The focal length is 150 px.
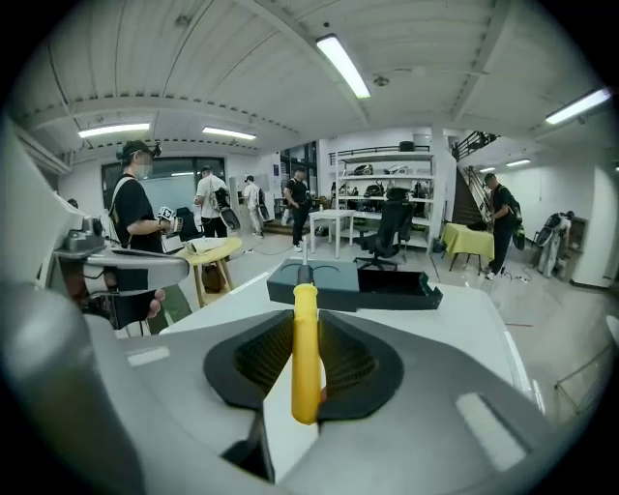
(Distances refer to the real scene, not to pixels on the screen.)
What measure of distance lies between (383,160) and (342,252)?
2.152 metres

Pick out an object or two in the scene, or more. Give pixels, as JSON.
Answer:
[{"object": "handle", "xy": [306, 338]}]

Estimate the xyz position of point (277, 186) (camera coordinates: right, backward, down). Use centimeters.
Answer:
(-124.4, -567.1, -230.0)

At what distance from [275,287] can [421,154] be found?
10.003ft

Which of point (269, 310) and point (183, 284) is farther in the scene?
point (183, 284)

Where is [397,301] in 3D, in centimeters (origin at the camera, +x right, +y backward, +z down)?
(22.1, -31.6, 14.5)

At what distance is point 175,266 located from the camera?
0.396 ft

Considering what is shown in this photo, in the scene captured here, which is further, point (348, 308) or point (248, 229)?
point (248, 229)

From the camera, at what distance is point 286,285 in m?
0.369

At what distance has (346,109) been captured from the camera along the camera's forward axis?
239.1 centimetres

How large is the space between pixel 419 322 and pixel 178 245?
4.945 metres

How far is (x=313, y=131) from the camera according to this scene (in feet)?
11.285

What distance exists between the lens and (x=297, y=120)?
2876 millimetres

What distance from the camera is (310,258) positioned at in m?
2.592

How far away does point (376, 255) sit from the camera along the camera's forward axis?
1986 millimetres

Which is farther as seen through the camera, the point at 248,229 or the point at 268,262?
the point at 248,229

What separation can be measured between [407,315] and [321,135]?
14.282 ft

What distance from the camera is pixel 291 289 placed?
0.369 metres
